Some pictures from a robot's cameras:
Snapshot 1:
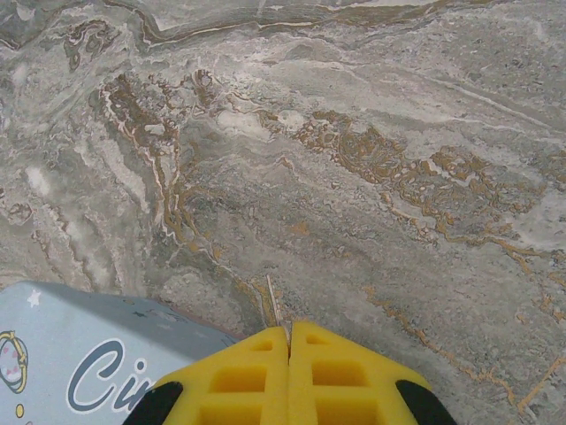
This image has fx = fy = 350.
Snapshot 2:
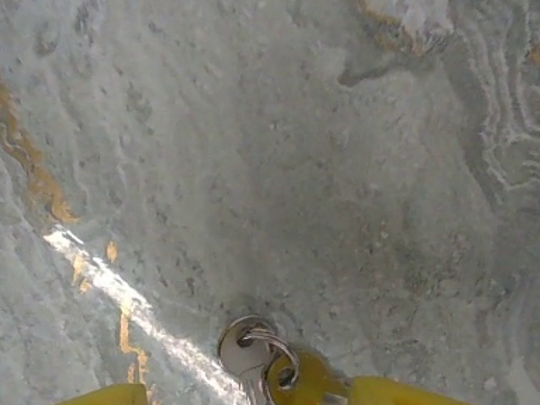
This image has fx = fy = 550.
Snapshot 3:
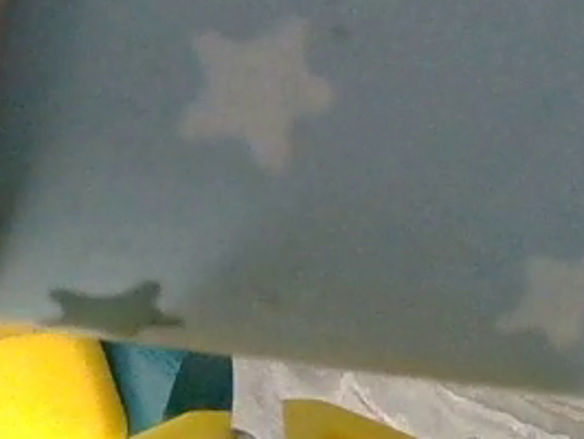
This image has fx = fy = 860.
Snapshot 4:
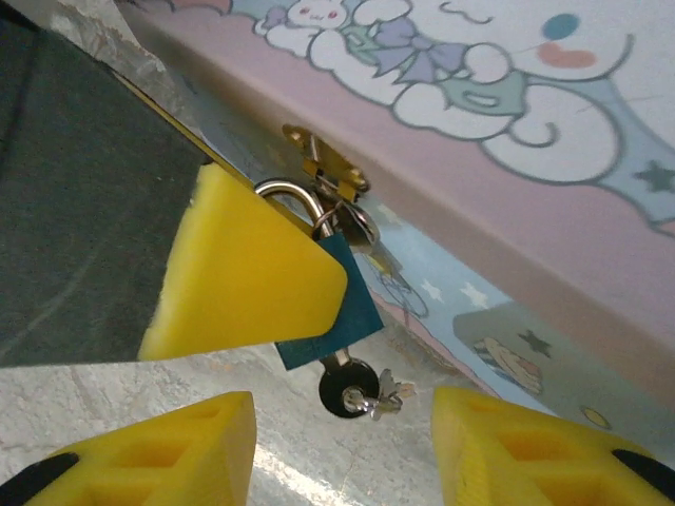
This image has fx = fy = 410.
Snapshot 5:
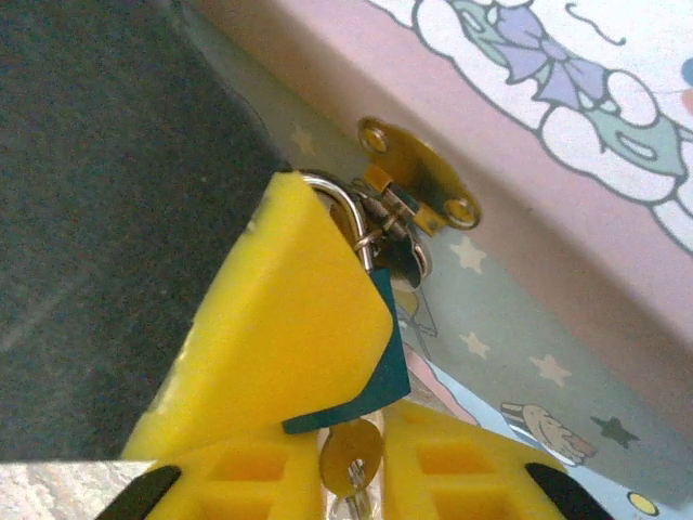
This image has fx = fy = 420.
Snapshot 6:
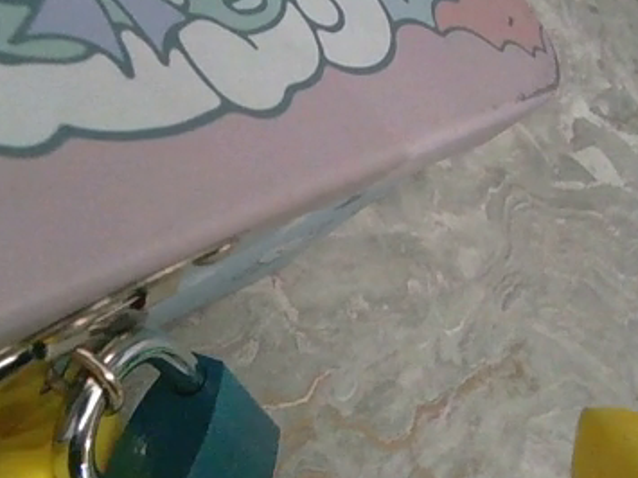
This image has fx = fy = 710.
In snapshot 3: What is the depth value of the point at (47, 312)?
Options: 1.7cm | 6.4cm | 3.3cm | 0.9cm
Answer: 6.4cm
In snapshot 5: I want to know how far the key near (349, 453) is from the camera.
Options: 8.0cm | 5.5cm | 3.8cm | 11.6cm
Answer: 8.0cm
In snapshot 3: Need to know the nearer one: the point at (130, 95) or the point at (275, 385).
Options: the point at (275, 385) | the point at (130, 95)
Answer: the point at (130, 95)
